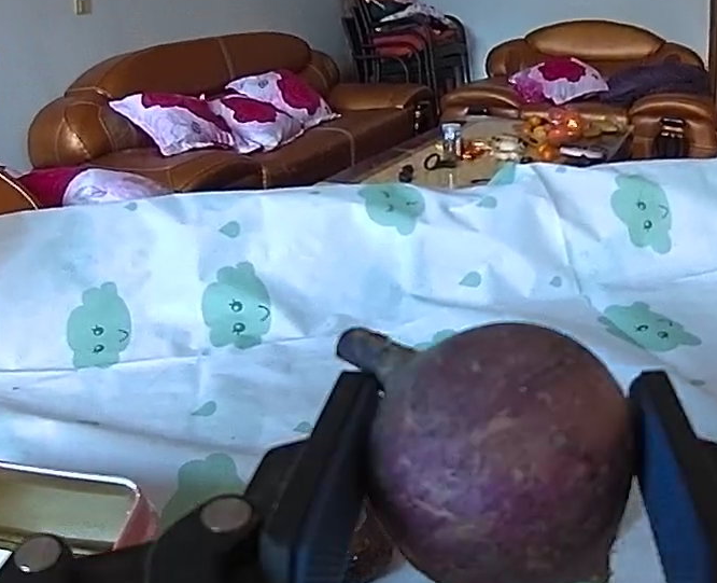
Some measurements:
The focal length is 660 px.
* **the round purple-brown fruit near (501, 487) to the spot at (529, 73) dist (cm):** 373
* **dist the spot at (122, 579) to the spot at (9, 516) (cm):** 19
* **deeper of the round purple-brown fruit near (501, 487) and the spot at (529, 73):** spot at (529, 73)
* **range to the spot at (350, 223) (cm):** 43
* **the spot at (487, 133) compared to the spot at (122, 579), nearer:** spot at (122, 579)
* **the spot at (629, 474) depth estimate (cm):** 10
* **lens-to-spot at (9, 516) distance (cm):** 23
